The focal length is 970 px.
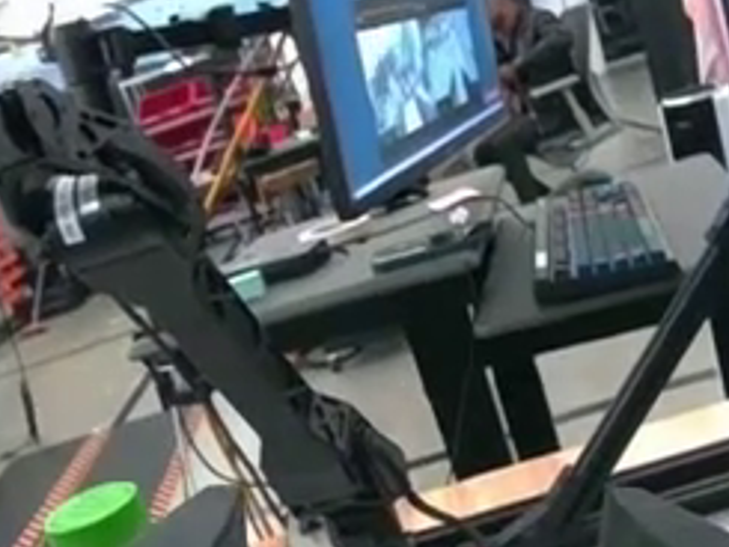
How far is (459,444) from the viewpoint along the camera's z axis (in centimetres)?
116.9

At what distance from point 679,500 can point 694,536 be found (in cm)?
66.2

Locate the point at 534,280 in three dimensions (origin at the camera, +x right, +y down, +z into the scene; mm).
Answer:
(189, 11, 1091)

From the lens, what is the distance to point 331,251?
129.9cm

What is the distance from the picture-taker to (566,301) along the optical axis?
42.38 inches

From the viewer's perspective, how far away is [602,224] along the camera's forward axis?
123.1 centimetres

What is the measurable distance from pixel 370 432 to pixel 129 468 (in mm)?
3166

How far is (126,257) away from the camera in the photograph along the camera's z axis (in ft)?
1.70

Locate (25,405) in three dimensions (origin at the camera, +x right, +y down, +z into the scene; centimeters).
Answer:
(-174.8, 68.4, 486.7)

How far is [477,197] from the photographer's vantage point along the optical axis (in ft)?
4.64

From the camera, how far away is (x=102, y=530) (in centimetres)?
40.6

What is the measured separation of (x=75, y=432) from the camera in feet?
14.41

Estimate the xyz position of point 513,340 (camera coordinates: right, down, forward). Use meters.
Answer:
(0.165, 0.077, 1.083)

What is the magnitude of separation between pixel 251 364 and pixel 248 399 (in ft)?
0.11

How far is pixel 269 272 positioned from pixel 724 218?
2.279 feet

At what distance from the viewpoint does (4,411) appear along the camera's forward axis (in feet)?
16.18
